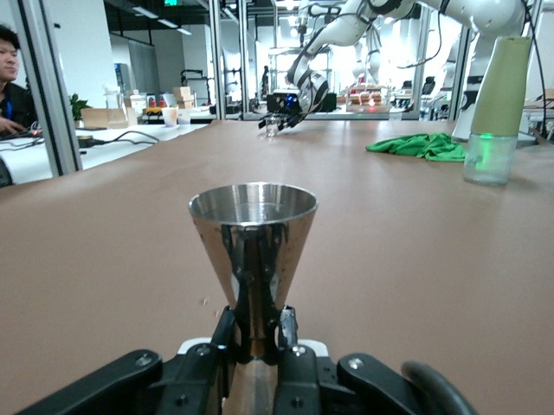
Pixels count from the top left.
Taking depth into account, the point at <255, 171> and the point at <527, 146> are 78 cm apart.
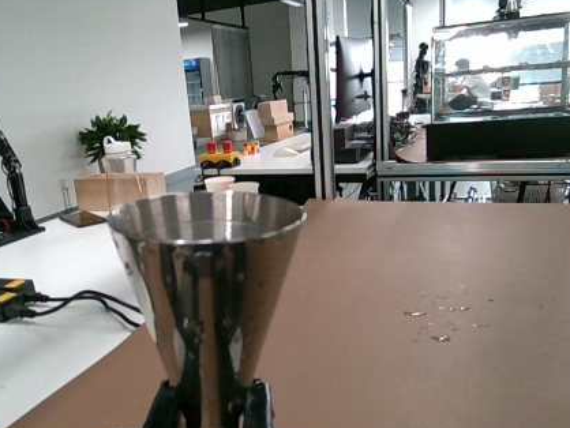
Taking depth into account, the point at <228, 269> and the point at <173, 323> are 2 cm apart.
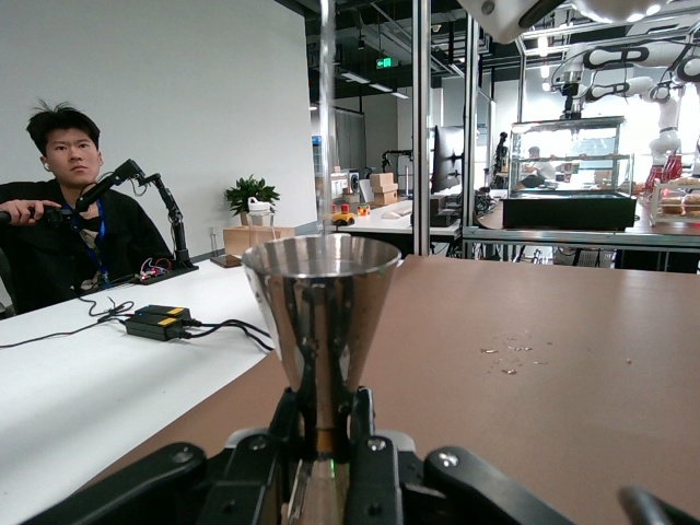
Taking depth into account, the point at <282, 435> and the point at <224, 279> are 112 cm apart.
